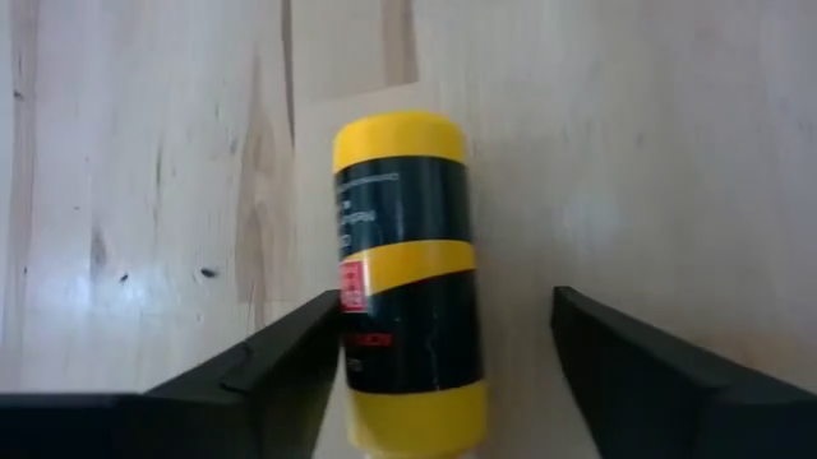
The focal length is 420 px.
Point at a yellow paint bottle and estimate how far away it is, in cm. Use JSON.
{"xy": [418, 416], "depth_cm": 8.0}
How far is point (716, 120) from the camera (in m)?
0.094
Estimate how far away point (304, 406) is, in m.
0.079
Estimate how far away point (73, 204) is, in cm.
14.5
